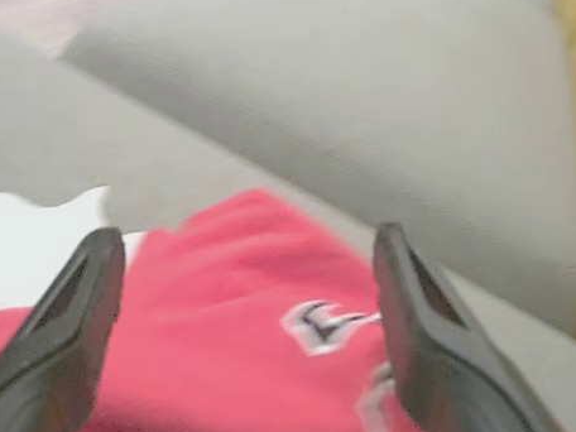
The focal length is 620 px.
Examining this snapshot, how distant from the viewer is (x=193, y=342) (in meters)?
0.198

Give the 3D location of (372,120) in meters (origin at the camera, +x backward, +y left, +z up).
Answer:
(-0.584, -0.077, 0.089)

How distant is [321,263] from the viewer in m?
0.238

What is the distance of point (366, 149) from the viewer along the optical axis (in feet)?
1.836

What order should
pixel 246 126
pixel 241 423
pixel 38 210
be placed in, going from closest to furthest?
pixel 241 423 → pixel 38 210 → pixel 246 126

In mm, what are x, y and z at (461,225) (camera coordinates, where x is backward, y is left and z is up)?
(-547, -148, -8)

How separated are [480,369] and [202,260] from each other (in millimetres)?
160

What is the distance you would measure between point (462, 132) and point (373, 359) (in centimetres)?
48.3

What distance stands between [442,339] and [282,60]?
0.553 m

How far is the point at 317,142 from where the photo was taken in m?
0.556

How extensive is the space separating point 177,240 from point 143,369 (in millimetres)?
71

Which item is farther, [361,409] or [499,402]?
[361,409]

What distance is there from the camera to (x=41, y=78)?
391 mm

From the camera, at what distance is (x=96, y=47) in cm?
58.3

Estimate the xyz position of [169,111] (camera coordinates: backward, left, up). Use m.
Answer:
(-0.567, 0.110, 0.096)

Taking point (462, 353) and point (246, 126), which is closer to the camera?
point (462, 353)

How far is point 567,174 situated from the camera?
0.687m

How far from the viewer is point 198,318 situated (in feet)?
0.678

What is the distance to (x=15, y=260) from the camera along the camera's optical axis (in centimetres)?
24.3

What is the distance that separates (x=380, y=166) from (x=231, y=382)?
0.396 meters

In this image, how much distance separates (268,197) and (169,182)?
112 millimetres

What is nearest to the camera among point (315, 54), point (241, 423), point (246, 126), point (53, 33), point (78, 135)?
point (241, 423)

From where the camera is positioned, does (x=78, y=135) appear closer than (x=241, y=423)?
No
